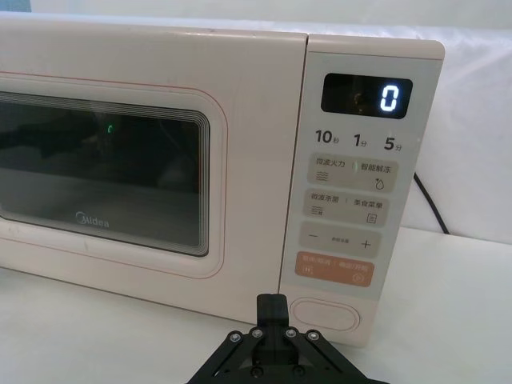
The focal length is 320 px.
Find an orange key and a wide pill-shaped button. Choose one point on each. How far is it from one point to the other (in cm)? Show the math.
Orange key: at (335, 268), depth ~ 24.5 cm
Wide pill-shaped button: at (325, 314), depth ~ 26.3 cm
Difference in the image plane ~ 4.3 cm
Depth difference = 26.3 - 24.5 = 1.8 cm
Straight-line distance = sqrt(difference in the image plane**2 + depth difference**2) = sqrt(4.3**2 + 1.8**2) = 4.7 cm
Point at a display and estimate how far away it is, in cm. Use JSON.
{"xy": [366, 96], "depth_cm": 19.6}
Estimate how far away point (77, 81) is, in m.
0.233
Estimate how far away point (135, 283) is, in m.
0.302
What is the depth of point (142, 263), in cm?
29.0
